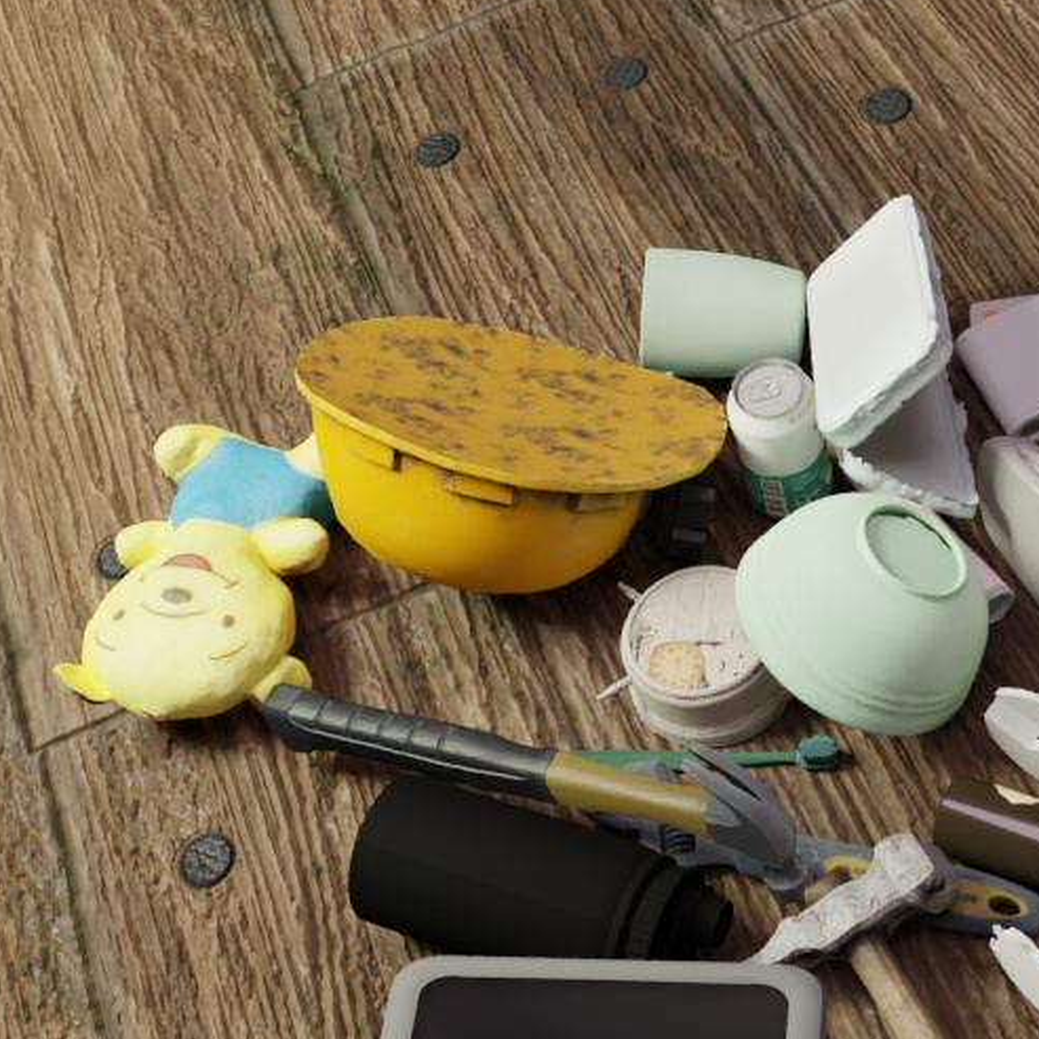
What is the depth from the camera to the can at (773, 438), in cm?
118.0
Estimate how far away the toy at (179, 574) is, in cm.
120.5
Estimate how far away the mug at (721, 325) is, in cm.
125.6
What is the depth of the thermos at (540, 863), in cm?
104.4
